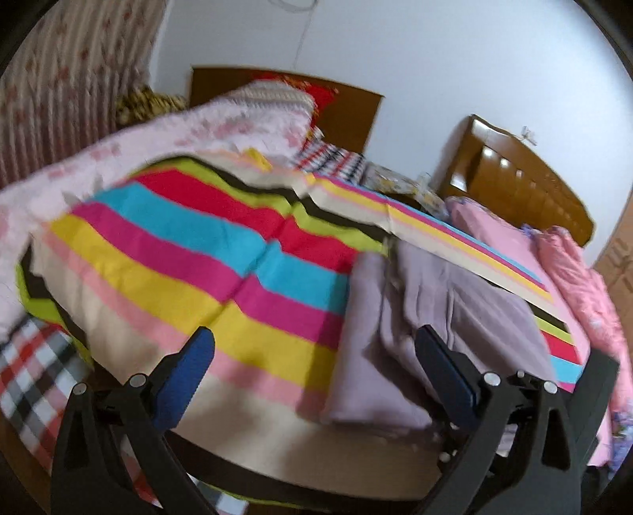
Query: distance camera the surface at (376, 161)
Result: 157.2 cm
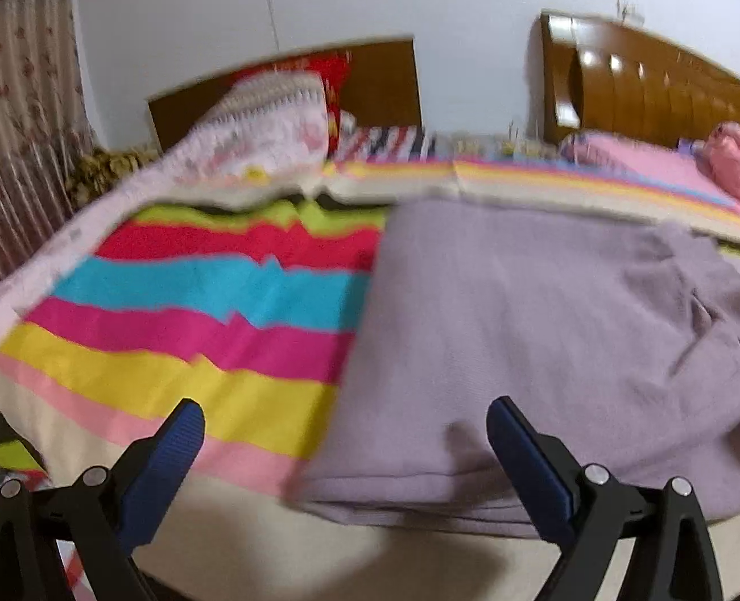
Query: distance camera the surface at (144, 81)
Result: 137.9 cm
